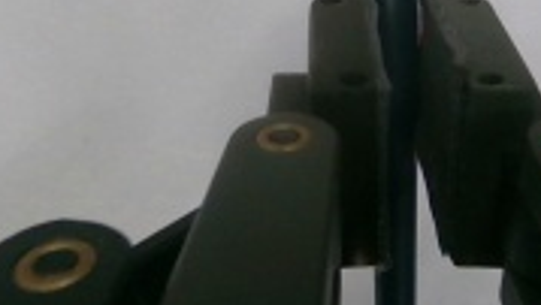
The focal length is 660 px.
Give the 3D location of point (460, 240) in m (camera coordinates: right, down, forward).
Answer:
(0.026, 0.012, 0.089)

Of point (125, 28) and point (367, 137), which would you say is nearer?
point (367, 137)

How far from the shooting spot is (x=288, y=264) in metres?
0.062

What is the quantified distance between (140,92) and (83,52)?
1.8 centimetres

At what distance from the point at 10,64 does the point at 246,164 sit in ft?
0.387

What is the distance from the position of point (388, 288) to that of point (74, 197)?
0.281 feet

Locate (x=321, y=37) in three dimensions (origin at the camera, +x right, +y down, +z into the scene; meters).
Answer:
(0.008, -0.017, 0.096)

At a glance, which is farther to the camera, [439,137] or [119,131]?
[119,131]

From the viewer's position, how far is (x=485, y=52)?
3.45 inches

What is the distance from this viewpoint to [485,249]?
0.089 m

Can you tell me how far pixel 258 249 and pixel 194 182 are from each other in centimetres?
10.3

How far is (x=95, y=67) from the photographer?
17.3 centimetres

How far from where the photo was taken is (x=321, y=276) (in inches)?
2.40

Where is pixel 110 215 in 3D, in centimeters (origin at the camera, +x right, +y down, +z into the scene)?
(-3.7, 1.5, 16.4)

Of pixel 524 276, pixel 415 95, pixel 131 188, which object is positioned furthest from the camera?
pixel 131 188

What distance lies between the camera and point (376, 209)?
8.7cm

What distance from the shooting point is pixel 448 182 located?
0.087 meters

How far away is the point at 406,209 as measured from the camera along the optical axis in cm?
11.0

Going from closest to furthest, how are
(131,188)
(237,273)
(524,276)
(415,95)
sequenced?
(237,273), (524,276), (415,95), (131,188)

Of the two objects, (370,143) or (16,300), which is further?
(370,143)

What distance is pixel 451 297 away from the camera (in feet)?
0.519

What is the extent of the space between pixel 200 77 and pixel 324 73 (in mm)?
89

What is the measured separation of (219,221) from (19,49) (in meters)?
0.125
